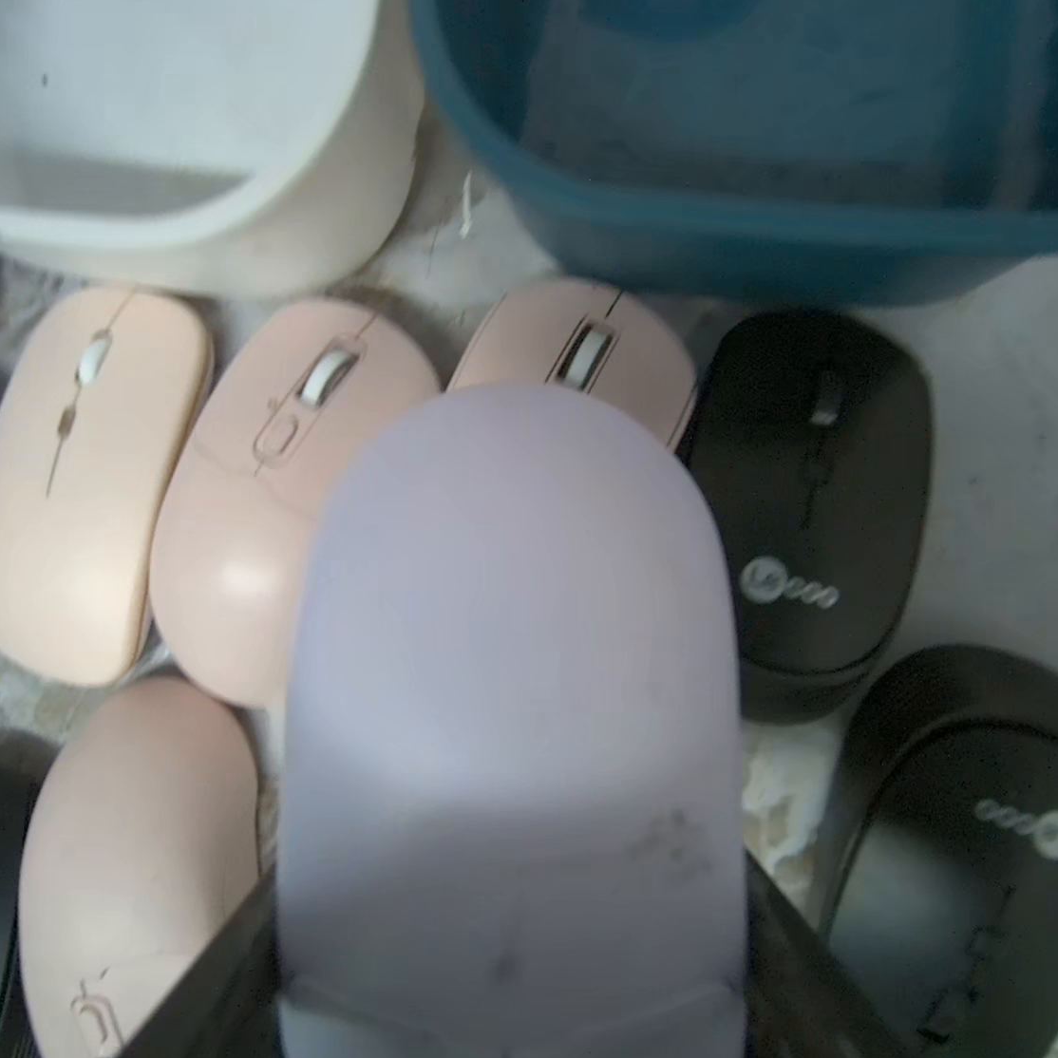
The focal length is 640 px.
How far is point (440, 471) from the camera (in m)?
0.07
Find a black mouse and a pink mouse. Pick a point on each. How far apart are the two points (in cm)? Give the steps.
Black mouse: at (811, 433), depth ~ 15.1 cm
Pink mouse: at (330, 369), depth ~ 16.5 cm
Gap across the image ~ 11.9 cm
Depth gap = 16.5 - 15.1 = 1.4 cm
Distance = sqrt(gap across the image**2 + depth gap**2) = sqrt(11.9**2 + 1.4**2) = 12.0 cm
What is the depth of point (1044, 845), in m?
0.14
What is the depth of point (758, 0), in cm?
17.7
